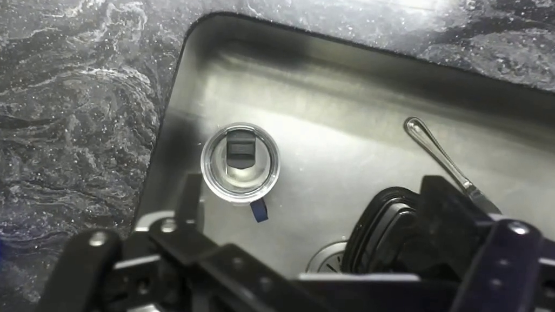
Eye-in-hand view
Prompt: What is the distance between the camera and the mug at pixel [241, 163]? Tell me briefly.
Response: The camera is 43.6 centimetres from the mug at pixel [241, 163].

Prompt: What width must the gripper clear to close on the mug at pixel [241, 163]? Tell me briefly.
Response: I'd say 8.7 centimetres.

